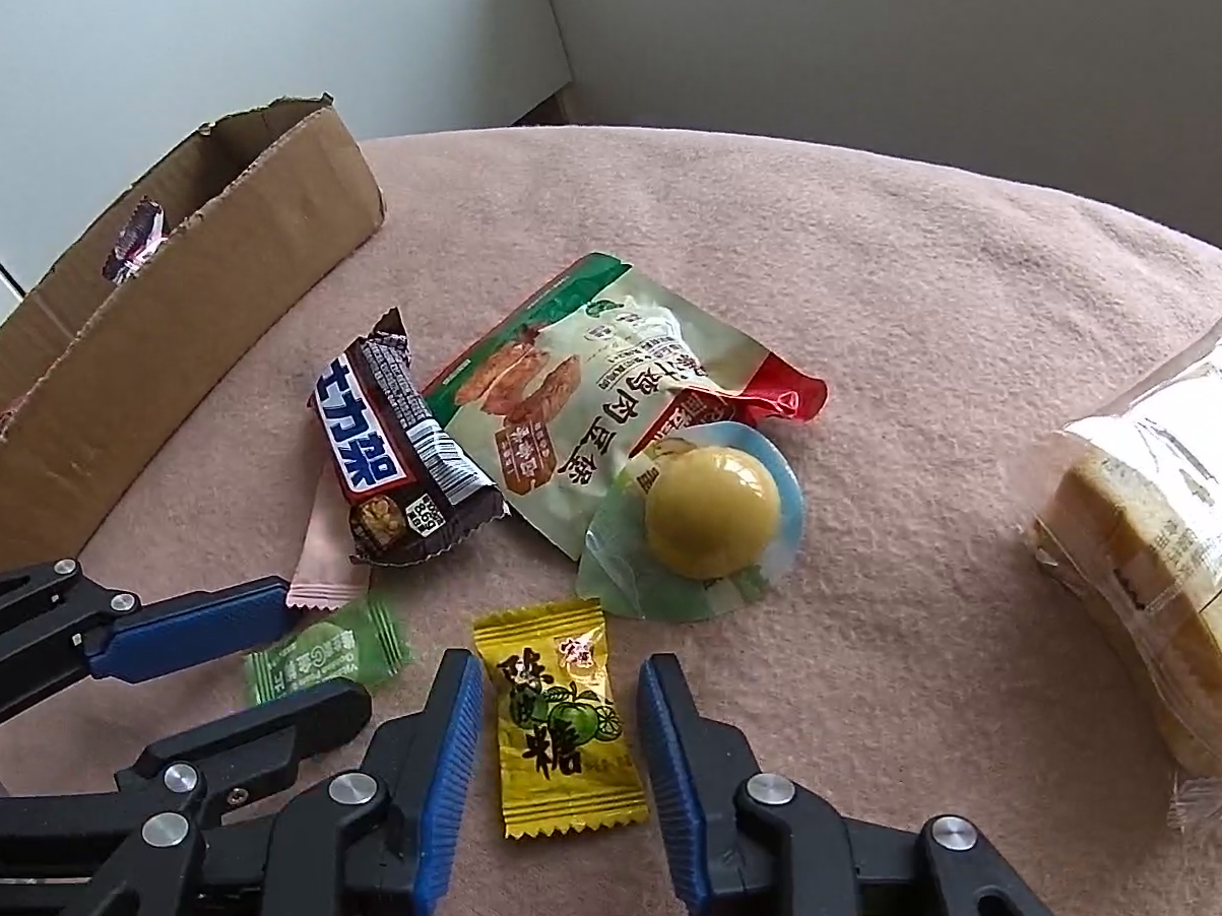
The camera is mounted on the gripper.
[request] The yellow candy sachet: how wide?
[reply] ~0.024 m
